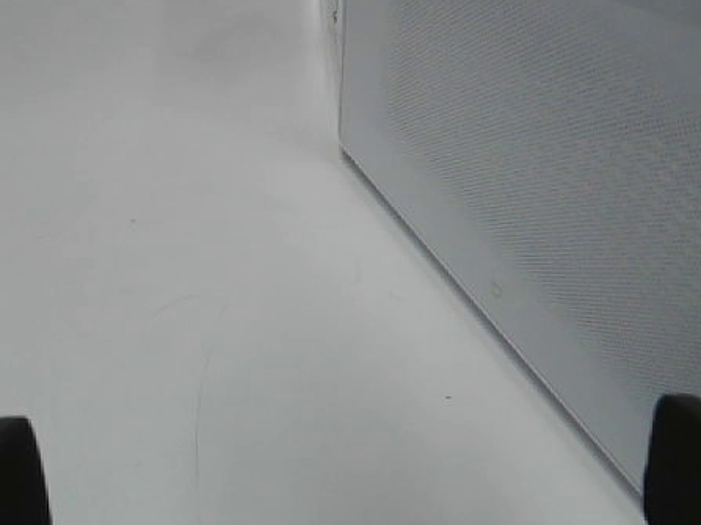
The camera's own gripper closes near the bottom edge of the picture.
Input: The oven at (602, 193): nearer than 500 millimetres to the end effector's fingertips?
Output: yes
